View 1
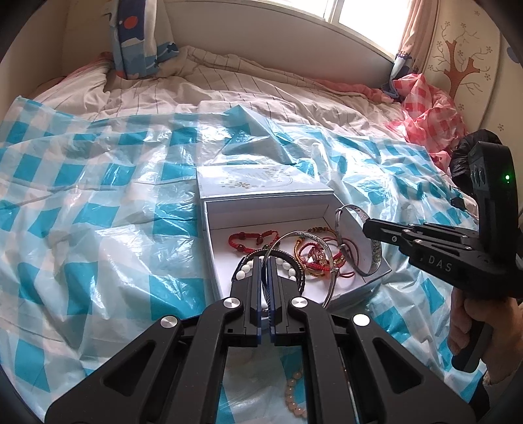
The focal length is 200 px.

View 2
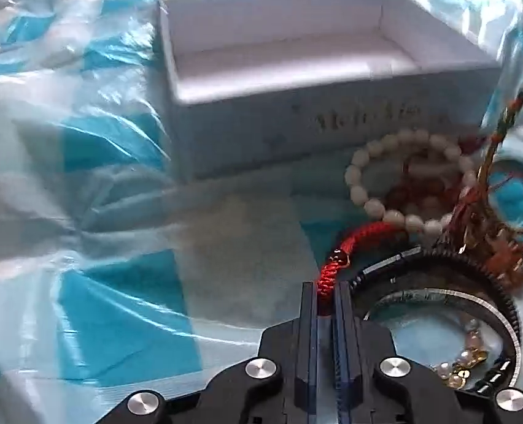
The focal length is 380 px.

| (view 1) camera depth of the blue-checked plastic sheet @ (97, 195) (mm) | 230 |
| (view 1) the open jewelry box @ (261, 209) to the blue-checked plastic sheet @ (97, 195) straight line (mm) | 247 |
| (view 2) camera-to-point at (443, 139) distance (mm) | 186 |
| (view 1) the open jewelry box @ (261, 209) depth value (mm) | 249 |
